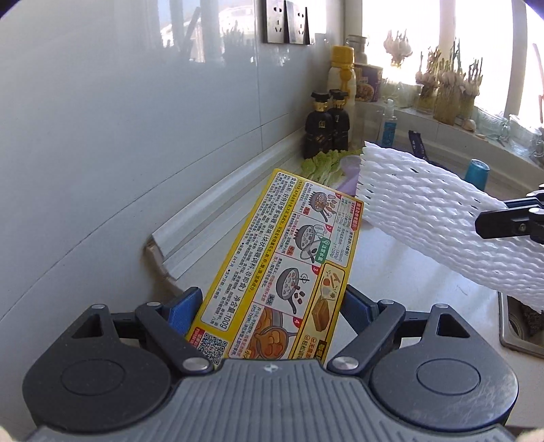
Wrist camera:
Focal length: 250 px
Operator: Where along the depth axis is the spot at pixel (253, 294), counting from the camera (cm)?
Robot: Approximately 11.8 cm
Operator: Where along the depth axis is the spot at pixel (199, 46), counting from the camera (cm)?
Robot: Approximately 24.2 cm
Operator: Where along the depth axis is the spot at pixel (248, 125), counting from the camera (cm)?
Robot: Approximately 38.2 cm
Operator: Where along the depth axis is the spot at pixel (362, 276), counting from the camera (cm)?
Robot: Approximately 28.9 cm
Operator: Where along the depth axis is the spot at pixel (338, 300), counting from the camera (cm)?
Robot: Approximately 11.6 cm
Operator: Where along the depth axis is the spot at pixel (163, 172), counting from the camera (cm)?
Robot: Approximately 27.7 cm
